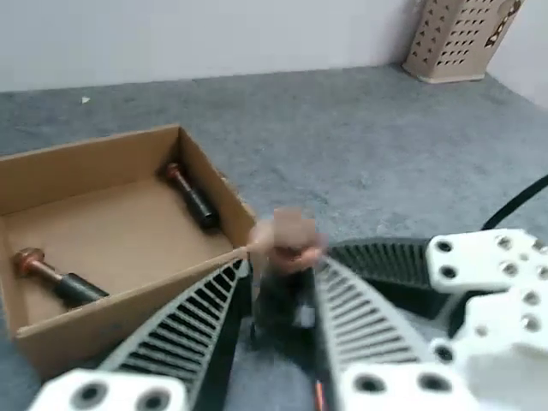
Question: What is the distance between the camera and pixel (289, 258) (centimetres)?
Answer: 10.6 cm

Question: Going by depth from the camera, is pixel (319, 283) the nearer one relative to pixel (71, 253)? (yes/no)
Answer: yes

Question: How much further from the lens than pixel (15, 272) is pixel (36, 73) (centimetres)?
Answer: 17.1 cm

Question: Verify: pixel (77, 238) has smaller depth from the camera than pixel (256, 13). (yes/no)
Answer: yes

Question: Roughly how far is pixel (319, 283) from pixel (15, 272) in the actual scene (centimetres)?
Answer: 23.2 cm

